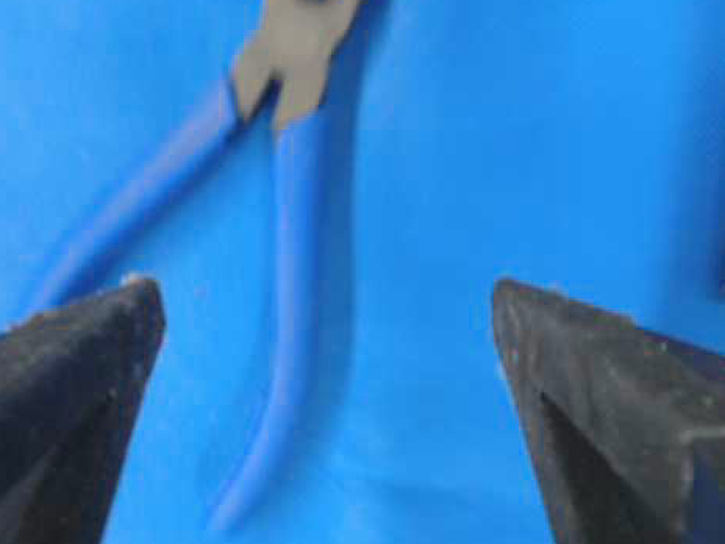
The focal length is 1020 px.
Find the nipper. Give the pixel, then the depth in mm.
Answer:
(302, 207), 212 mm

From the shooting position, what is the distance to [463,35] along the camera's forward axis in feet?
0.690

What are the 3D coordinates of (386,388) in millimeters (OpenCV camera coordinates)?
(5, 25, 215)

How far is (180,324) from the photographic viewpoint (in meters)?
0.218

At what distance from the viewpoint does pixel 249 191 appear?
216 millimetres

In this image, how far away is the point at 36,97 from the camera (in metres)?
0.219

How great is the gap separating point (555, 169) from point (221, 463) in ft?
0.310

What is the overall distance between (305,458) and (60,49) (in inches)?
4.06

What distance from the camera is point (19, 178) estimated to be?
0.220 metres

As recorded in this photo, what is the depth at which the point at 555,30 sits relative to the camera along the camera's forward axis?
0.209 metres

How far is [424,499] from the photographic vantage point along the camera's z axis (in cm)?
21.5

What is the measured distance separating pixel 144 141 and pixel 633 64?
0.104 metres

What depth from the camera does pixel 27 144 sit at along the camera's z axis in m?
0.220

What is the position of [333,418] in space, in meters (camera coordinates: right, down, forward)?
(-0.006, 0.031, 0.216)

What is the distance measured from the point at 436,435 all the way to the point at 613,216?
0.058 m
